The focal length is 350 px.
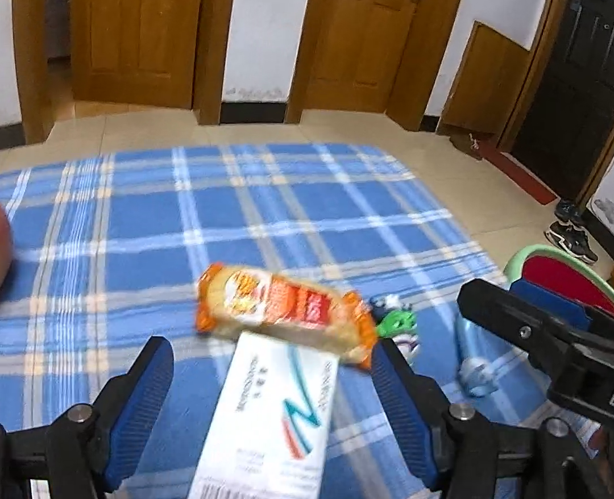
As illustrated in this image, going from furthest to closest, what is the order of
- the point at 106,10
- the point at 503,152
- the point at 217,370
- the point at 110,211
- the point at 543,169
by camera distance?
1. the point at 503,152
2. the point at 543,169
3. the point at 106,10
4. the point at 110,211
5. the point at 217,370

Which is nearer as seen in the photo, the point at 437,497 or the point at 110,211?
the point at 437,497

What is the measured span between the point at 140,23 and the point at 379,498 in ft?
6.48

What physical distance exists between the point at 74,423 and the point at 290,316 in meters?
0.12

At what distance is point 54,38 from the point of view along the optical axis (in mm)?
1749

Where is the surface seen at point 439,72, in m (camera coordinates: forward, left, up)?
(1.944, -0.882, 1.137)

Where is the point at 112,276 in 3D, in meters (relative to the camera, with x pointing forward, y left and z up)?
(0.186, 0.116, -0.016)

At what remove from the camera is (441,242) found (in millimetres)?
289

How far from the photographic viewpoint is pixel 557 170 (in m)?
2.16

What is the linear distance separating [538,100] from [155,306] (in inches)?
121.39

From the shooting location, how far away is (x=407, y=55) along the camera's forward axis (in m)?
2.00

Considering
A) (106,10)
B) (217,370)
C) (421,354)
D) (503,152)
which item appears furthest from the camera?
(503,152)

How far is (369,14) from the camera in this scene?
1.73 m

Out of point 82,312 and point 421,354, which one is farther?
point 421,354

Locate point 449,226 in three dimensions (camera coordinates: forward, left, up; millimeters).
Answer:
(312, -136, 22)

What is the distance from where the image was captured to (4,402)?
0.11 meters

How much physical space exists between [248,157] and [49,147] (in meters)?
1.50

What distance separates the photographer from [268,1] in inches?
50.50

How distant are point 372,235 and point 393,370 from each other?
0.18 meters

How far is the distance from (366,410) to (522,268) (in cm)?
25.6

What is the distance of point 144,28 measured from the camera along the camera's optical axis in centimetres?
138.2

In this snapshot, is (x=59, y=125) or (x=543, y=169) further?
(x=543, y=169)

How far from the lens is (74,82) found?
5.011 ft
